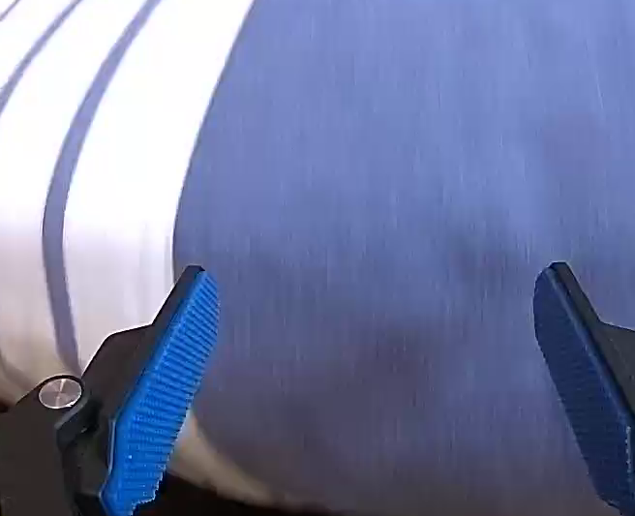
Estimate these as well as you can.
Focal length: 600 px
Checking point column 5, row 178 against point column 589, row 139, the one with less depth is point column 589, row 139.
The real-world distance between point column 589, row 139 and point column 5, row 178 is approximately 7.5 in.
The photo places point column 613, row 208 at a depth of 5.2 in.
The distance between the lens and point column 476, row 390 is 5.5 in.
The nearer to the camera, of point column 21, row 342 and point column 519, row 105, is point column 519, row 105.
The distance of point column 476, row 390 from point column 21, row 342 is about 6.4 in.
